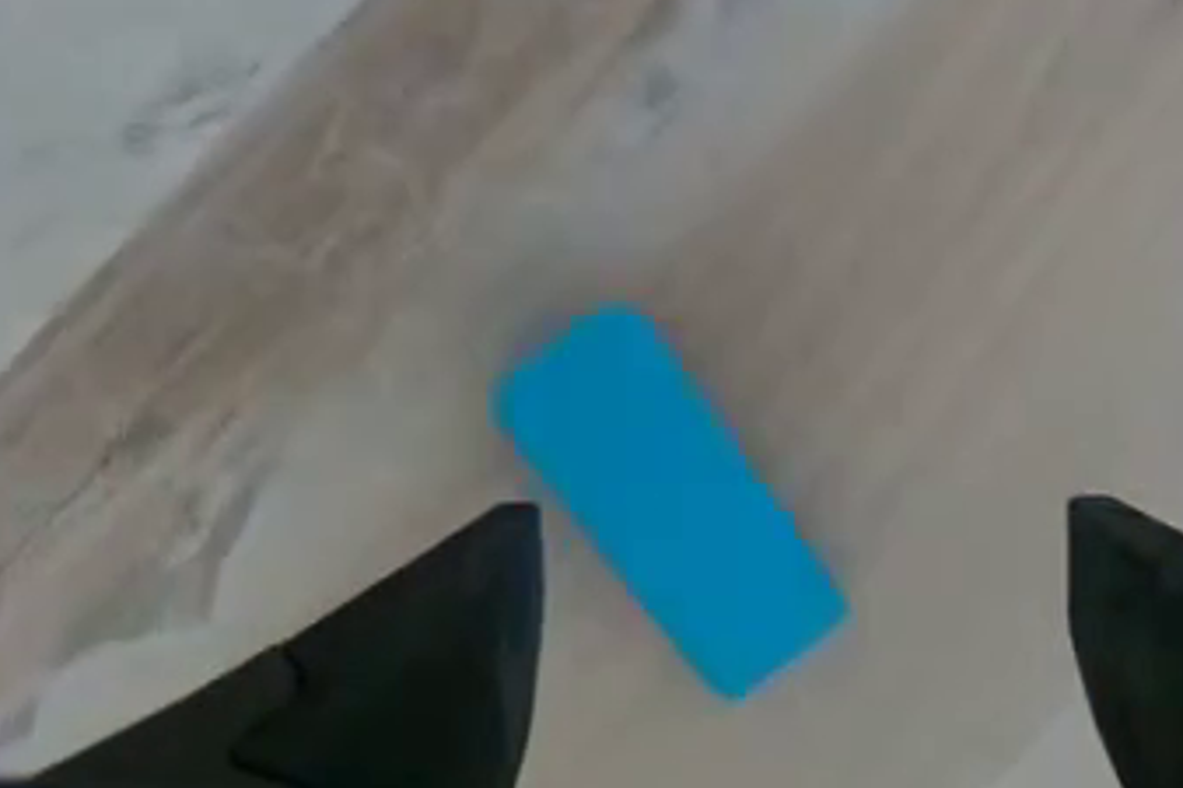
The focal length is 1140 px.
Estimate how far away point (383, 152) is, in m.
0.15
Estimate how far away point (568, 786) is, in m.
0.17
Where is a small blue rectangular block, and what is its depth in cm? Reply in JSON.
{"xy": [607, 418], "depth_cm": 15.1}
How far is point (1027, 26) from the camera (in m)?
0.16
